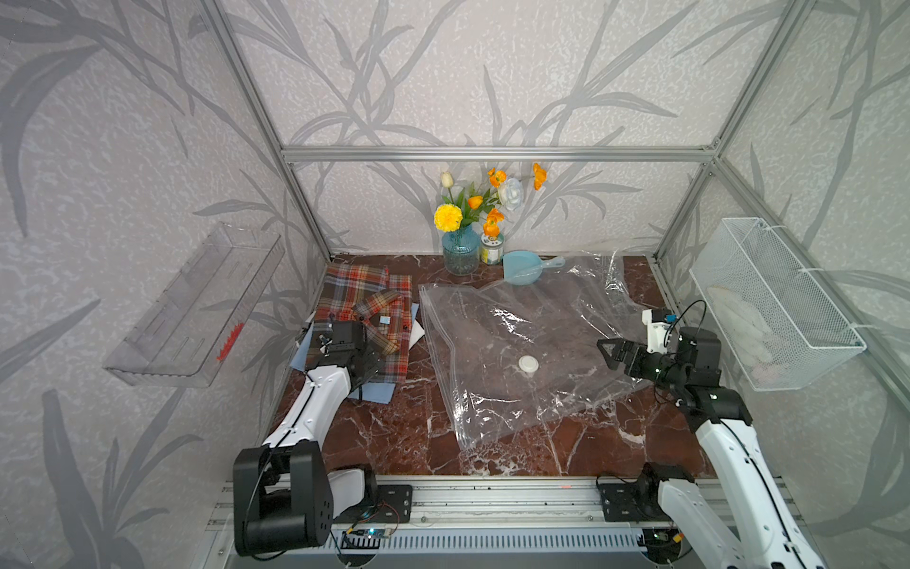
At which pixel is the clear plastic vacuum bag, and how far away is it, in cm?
(514, 363), 96.3 cm
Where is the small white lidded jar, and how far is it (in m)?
(491, 248), 1.162 m
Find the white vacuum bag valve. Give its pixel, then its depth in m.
(527, 363), 0.949 m
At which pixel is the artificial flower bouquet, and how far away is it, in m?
(540, 175), 0.952 m
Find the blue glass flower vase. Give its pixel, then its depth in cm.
(461, 245), 111.1 cm
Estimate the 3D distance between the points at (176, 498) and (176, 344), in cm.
29.6
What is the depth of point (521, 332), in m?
1.005
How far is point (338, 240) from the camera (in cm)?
122.8
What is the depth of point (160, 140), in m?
0.624
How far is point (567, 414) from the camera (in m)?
0.881
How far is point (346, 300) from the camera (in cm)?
91.6
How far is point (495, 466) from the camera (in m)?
0.805
